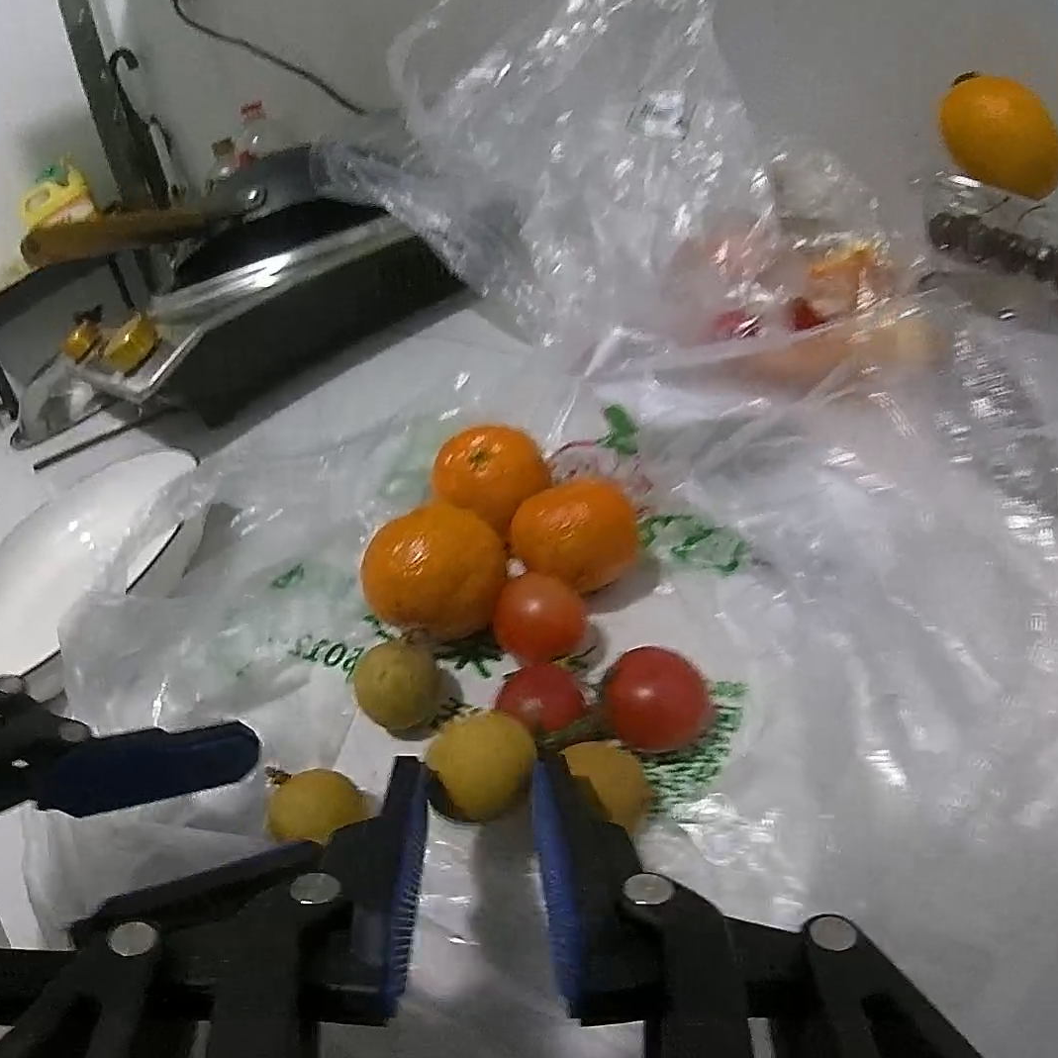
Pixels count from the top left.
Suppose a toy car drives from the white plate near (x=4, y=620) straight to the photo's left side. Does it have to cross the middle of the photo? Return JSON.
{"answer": "no"}
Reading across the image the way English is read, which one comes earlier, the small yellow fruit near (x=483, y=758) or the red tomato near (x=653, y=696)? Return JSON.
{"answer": "the small yellow fruit"}
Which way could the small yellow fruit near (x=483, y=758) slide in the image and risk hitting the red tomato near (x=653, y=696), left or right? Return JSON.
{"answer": "right"}
